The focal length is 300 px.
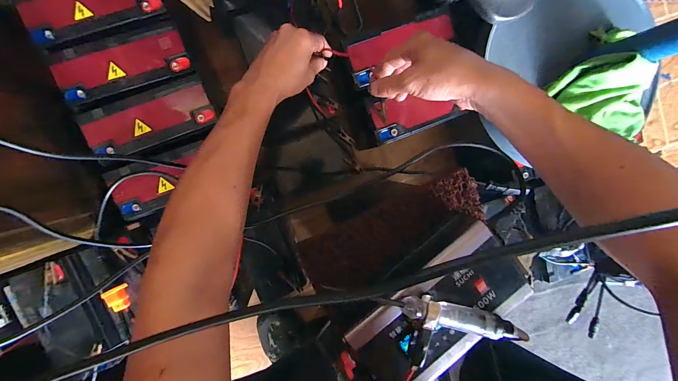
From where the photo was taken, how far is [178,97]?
1.409ft

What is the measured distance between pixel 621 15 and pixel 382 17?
0.406 m

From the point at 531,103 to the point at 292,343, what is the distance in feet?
1.834

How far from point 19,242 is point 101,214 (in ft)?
0.411

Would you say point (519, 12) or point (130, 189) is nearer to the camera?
point (519, 12)

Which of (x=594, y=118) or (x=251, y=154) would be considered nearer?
(x=251, y=154)

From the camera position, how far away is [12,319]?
1.352ft

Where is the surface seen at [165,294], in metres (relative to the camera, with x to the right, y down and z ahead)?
(-0.143, 0.086, 0.244)

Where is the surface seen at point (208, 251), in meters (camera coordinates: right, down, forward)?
(-0.119, 0.055, 0.271)

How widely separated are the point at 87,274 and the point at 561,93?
2.427ft

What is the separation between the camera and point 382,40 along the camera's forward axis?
1.443 feet

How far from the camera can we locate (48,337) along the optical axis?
1.380 feet

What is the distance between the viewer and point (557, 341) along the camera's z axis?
74.5 cm

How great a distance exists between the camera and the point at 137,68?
0.417 metres

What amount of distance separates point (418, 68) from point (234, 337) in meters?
0.616

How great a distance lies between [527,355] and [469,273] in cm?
31.4

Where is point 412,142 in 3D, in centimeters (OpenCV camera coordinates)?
(15.4, -10.1, 62.5)

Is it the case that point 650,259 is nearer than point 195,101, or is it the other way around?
point 650,259

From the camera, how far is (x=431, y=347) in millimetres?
306

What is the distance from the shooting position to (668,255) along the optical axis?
0.226 metres

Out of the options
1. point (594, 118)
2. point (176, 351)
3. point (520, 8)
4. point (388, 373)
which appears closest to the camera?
point (176, 351)

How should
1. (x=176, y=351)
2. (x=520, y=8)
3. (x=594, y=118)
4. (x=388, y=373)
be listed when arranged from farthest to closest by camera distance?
(x=594, y=118) > (x=520, y=8) > (x=388, y=373) > (x=176, y=351)

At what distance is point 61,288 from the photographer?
0.417 metres
